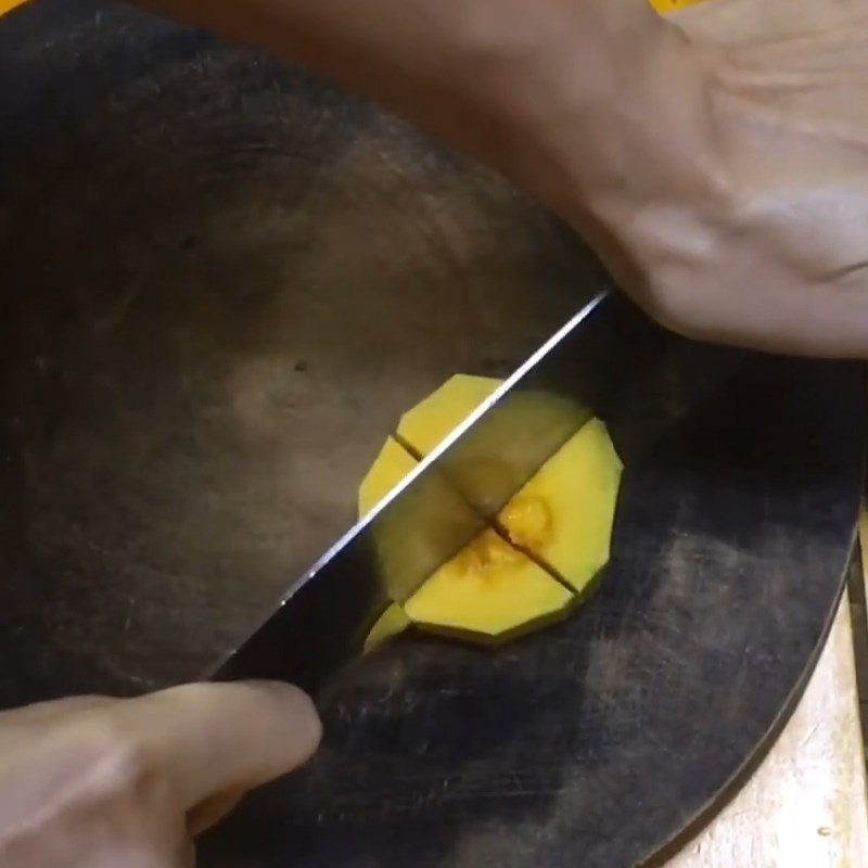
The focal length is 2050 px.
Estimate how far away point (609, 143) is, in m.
0.614
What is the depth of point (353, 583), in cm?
64.3
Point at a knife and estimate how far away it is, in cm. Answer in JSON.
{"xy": [445, 499], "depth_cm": 66.2}
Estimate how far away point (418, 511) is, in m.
0.654
